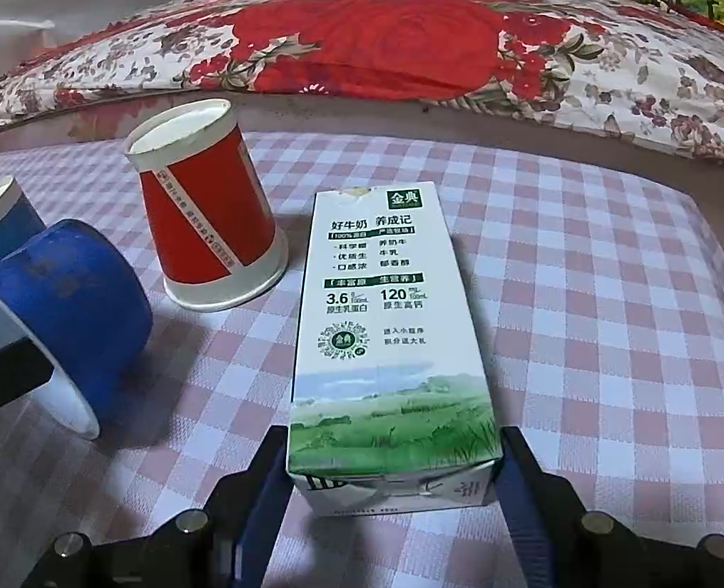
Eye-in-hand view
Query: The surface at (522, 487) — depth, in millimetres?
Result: Estimated at 83 millimetres.
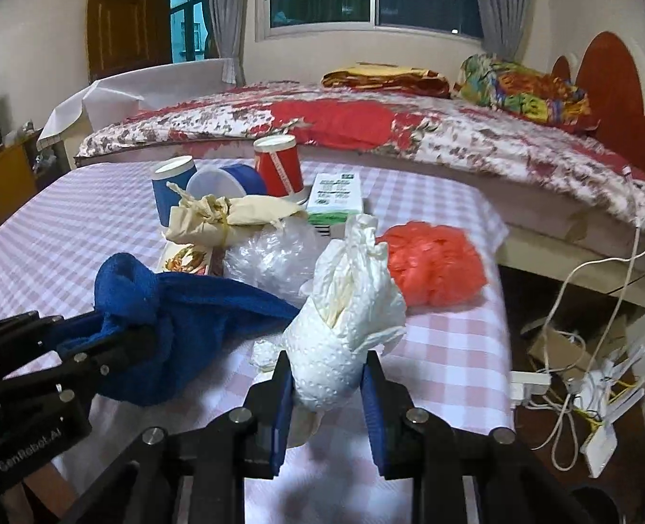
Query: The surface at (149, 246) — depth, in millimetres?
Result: Estimated at 306 millimetres.
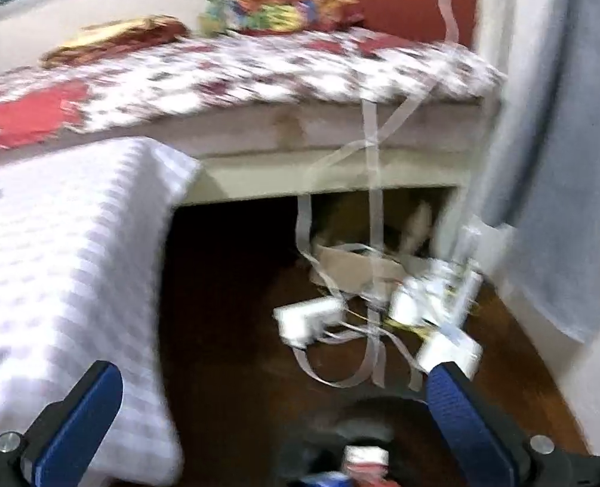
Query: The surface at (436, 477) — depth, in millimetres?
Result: Estimated at 401 millimetres.
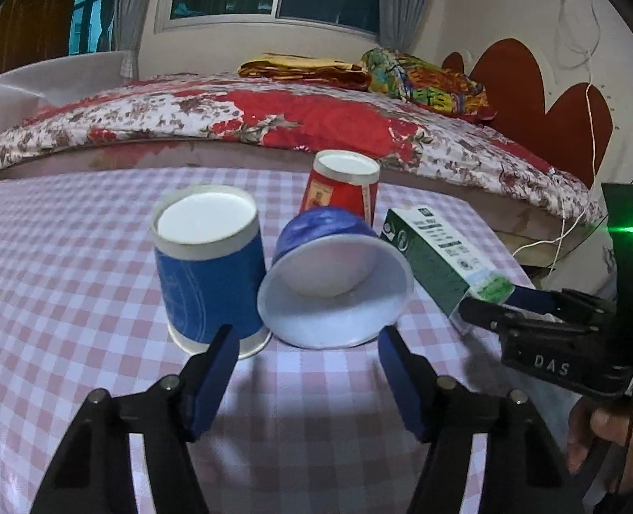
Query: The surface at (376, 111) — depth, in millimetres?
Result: Estimated at 412 millimetres.
